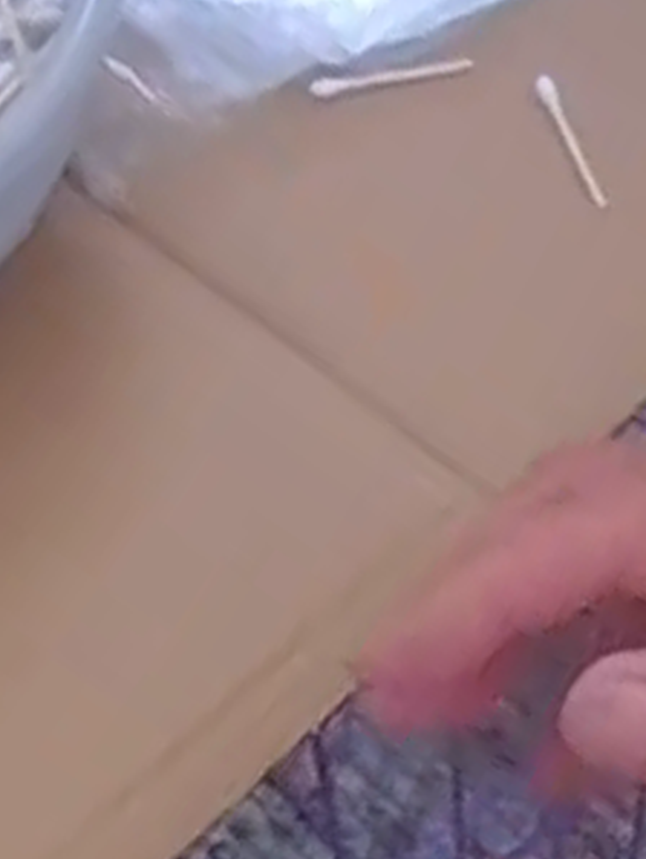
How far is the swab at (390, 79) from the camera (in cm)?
43.4
